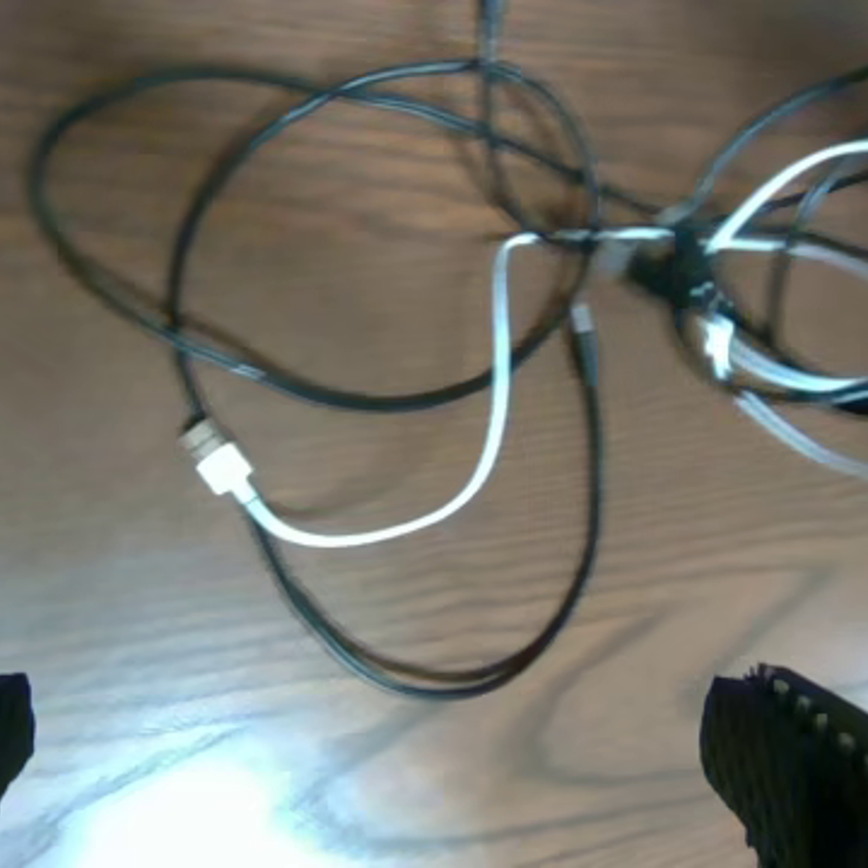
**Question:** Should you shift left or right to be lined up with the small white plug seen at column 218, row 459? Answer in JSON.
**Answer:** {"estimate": "left"}

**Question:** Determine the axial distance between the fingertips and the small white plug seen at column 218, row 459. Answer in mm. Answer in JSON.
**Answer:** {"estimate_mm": 190}

